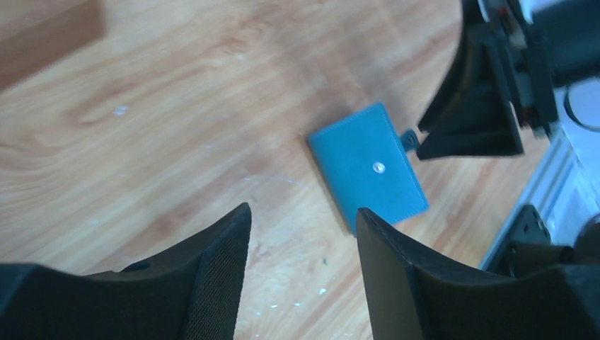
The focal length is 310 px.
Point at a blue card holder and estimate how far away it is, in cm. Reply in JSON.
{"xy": [359, 152], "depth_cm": 26.9}
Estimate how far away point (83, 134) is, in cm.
20.7
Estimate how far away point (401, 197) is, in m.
0.268
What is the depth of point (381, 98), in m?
0.348
